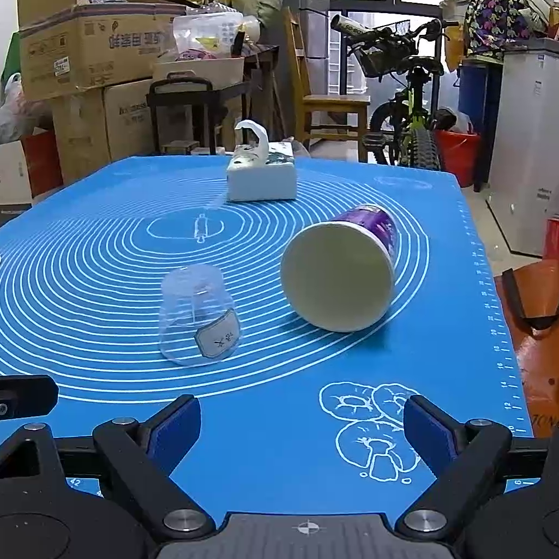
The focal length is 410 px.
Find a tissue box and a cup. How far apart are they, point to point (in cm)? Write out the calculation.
Tissue box: at (253, 180), depth: about 50.6 cm
Cup: at (337, 266), depth: about 27.4 cm
Offset across the image: about 16.4 cm
Depth offset = 50.6 - 27.4 = 23.2 cm
Total distance = sqrt(offset across the image^2 + depth offset^2) = sqrt(16.4^2 + 23.2^2) = 28.4 cm
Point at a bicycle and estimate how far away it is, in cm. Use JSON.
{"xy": [386, 56], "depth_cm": 132.8}
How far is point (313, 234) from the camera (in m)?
0.27
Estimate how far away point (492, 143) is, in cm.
180.5
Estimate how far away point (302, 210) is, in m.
0.49
